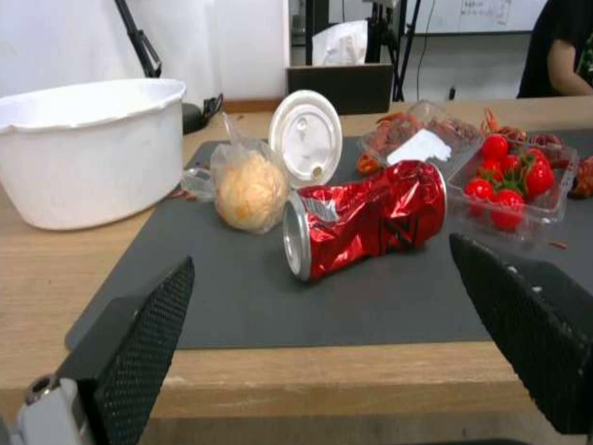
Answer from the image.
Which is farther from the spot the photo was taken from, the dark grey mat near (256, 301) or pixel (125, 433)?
the dark grey mat near (256, 301)
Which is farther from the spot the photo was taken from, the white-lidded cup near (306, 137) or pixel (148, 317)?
the white-lidded cup near (306, 137)
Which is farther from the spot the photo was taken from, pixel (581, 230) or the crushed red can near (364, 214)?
pixel (581, 230)
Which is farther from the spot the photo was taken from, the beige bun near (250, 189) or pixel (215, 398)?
the beige bun near (250, 189)
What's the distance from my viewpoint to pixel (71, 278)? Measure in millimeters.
around 273mm
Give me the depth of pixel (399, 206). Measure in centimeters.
around 26.2cm
